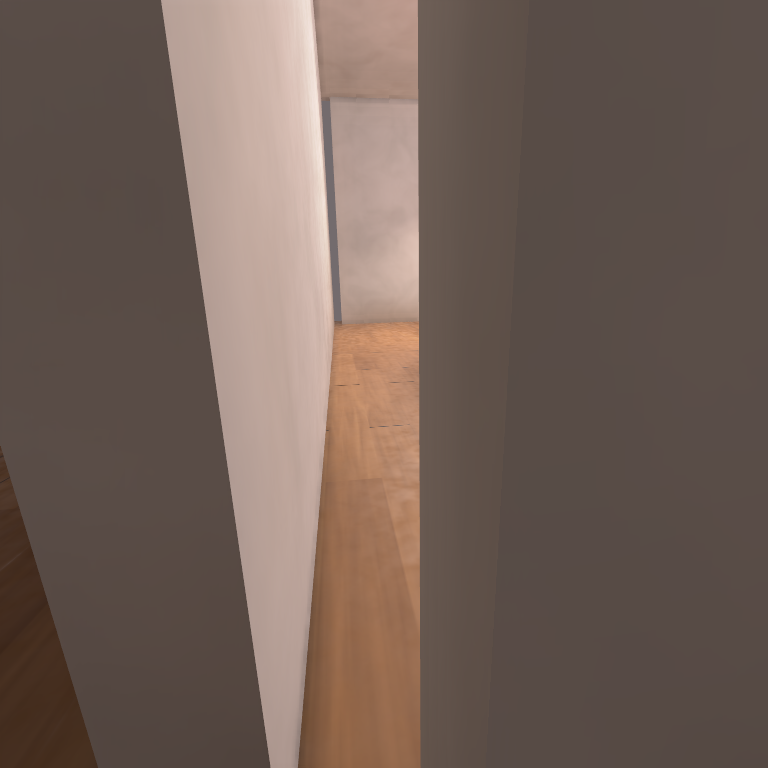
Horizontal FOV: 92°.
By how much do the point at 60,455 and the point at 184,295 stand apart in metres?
0.100

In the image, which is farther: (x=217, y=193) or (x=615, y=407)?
(x=217, y=193)

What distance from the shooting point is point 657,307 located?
89 mm

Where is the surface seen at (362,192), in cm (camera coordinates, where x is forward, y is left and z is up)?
(455.2, 26.4, 235.4)

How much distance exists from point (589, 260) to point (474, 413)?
0.050m

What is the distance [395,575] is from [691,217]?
23.23 inches

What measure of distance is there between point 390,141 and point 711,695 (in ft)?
17.320

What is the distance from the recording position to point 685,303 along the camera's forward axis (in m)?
0.090

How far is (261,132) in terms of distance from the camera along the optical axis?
0.339m

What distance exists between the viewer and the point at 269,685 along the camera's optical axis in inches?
9.92

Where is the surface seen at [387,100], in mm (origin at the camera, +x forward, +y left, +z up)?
(4346, -41, 3327)

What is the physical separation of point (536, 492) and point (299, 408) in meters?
0.442

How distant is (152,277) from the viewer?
164 millimetres

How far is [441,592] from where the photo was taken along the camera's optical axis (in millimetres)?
168

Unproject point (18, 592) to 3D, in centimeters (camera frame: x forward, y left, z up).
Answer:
(55.6, 54.9, -31.3)

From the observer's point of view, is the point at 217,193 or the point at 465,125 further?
the point at 217,193

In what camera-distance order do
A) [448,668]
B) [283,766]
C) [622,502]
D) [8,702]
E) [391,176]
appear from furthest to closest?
[391,176] > [8,702] > [283,766] > [448,668] > [622,502]

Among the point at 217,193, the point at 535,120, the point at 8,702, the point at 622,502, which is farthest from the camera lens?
the point at 8,702

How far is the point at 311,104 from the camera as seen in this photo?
1.483 metres

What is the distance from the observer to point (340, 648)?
0.455 m

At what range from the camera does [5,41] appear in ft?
0.456

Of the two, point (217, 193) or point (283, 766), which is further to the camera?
point (283, 766)

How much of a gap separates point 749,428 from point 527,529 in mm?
67
